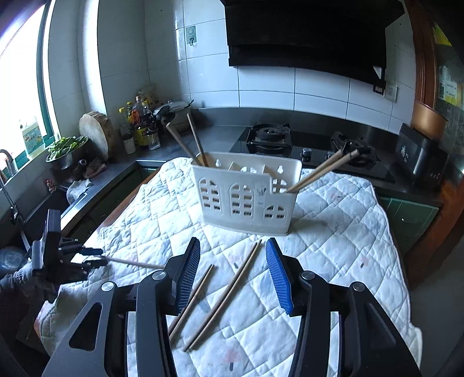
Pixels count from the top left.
1. With 12 o'clock as straight ahead, which is closer to the direction of the white quilted cloth seen at x=339, y=237 for a viewer in front of the camera looking back at it: 9 o'clock or 3 o'clock?
a: 9 o'clock
b: 3 o'clock
a
2. To tow the white quilted cloth seen at x=339, y=237 toward the nearer side edge of the picture, do you pull it right?
a: yes
b: no
a
3. If you cut the photo in half but wanted to keep the round wooden block seen at x=95, y=126, which half would you throw away, left or right?
a: left
b: right
b
